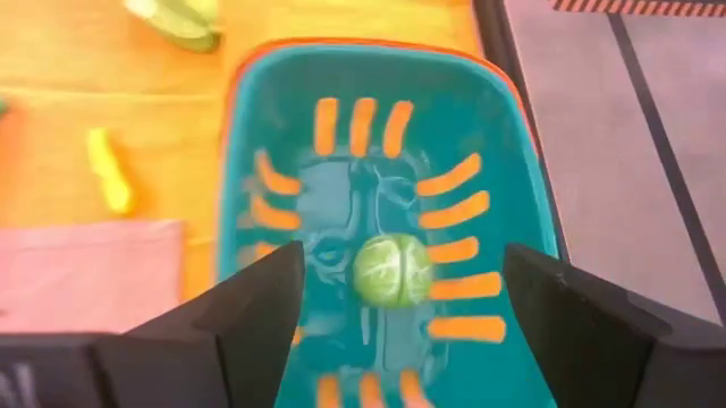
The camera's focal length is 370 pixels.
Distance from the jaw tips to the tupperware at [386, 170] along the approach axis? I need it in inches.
7.0

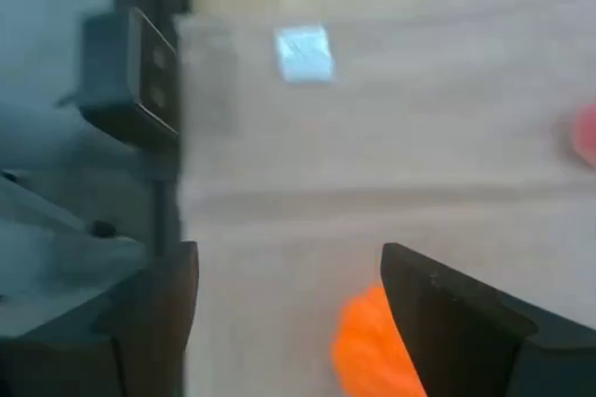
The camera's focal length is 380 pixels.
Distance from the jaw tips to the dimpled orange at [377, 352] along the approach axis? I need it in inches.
0.6

